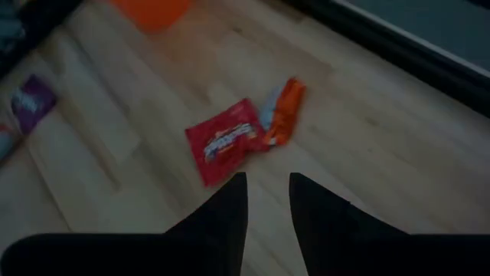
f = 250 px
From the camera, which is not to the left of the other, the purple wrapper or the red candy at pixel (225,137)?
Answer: The red candy.
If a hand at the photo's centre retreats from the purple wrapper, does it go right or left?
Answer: Right.
